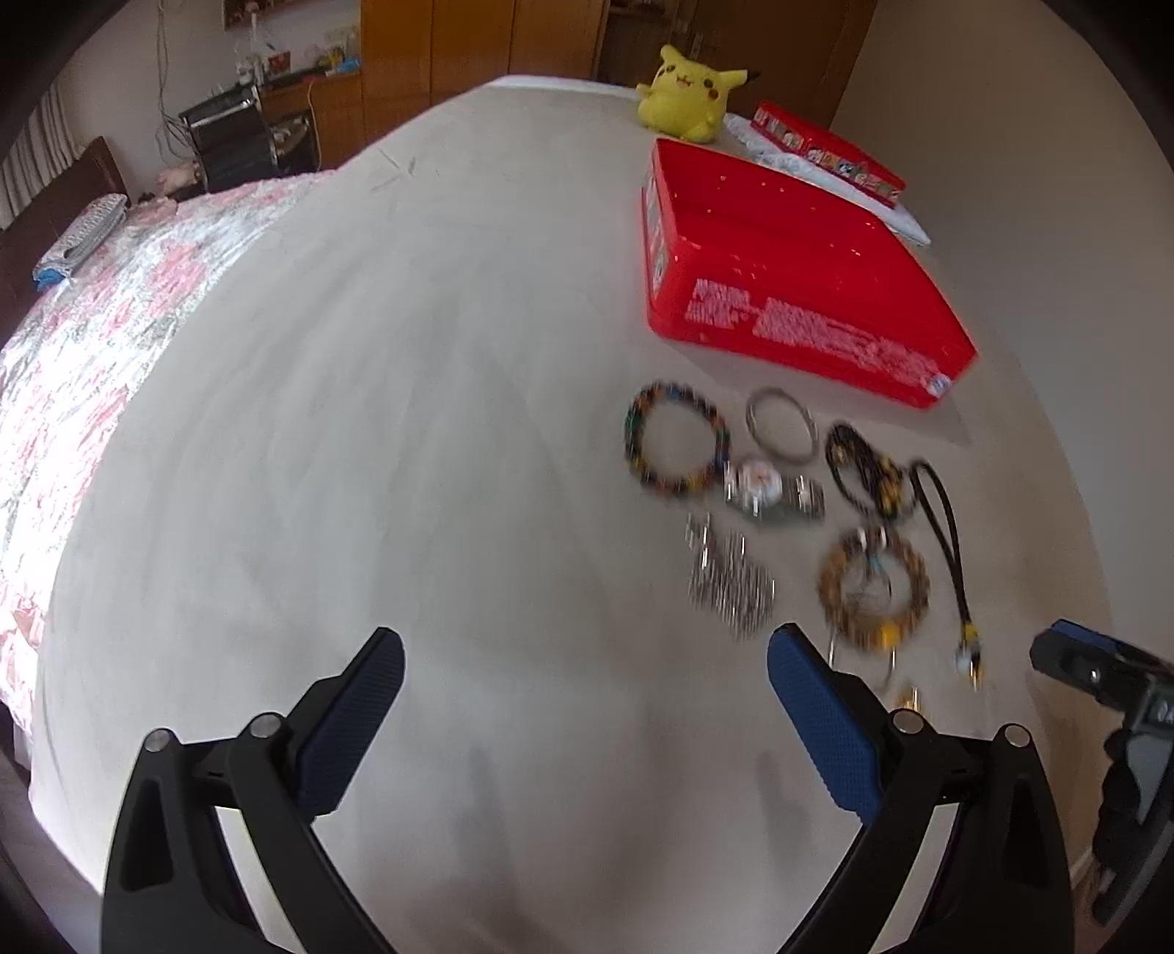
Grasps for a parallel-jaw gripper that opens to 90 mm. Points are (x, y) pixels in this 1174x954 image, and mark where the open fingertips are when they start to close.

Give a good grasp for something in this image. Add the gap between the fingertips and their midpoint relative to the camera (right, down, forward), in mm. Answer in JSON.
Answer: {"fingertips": [[749, 428], [787, 550]], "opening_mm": 72, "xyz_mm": [94, -7, 218]}

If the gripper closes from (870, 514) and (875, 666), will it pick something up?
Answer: Yes

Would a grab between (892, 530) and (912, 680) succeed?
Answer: No

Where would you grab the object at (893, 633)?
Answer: [[870, 513], [883, 666]]

